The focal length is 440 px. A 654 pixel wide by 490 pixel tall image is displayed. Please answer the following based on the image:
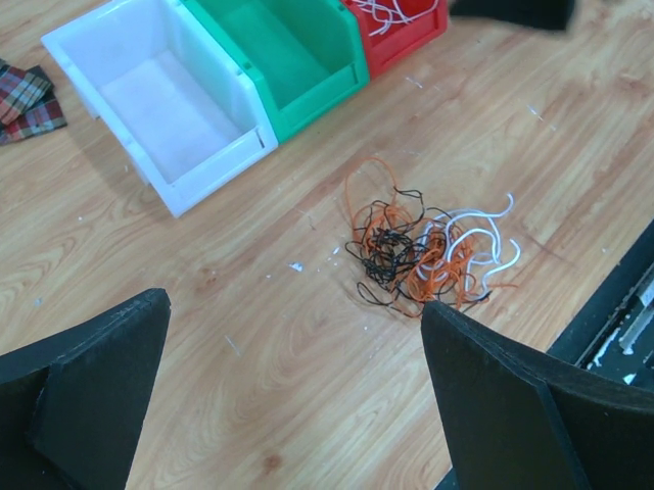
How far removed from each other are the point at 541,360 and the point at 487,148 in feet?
1.445

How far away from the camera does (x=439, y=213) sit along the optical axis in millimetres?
461

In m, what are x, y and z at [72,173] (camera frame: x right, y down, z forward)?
(-0.244, -0.069, 0.405)

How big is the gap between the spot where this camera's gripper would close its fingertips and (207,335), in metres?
0.264

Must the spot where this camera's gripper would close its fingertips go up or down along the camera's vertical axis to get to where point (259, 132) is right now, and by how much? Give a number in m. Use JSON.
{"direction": "up", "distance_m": 0.123}

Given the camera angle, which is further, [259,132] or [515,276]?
[515,276]

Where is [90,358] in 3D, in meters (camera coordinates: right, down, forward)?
(-0.051, 0.025, 0.091)

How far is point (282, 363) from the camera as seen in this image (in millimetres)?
393

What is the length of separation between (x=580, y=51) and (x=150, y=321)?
620 millimetres

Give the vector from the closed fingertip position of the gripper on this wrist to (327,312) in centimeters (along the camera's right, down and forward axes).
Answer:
(1.1, 4.3, 26.4)

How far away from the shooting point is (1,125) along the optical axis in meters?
0.394

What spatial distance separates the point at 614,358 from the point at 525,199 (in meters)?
0.180

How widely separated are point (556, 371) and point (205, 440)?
0.342 meters

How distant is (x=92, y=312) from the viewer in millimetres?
374

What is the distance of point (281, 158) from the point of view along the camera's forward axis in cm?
44.8

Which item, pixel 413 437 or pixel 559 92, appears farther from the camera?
pixel 559 92

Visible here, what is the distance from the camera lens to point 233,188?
16.93 inches

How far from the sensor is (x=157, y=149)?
1.392 feet

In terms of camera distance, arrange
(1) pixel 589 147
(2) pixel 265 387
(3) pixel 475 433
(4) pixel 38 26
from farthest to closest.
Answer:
(1) pixel 589 147
(4) pixel 38 26
(2) pixel 265 387
(3) pixel 475 433

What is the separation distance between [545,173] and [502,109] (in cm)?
8.6

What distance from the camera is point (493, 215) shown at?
18.60 inches

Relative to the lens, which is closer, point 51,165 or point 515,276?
point 51,165

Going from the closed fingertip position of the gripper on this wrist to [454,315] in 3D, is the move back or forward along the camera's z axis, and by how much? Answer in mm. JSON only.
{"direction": "back", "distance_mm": 23}

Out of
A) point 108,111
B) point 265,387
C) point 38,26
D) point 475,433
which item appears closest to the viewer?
point 475,433

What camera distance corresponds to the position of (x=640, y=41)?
1.909 ft

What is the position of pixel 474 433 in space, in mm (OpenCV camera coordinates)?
(35, 45, 106)

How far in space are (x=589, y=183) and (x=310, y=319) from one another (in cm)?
34.9
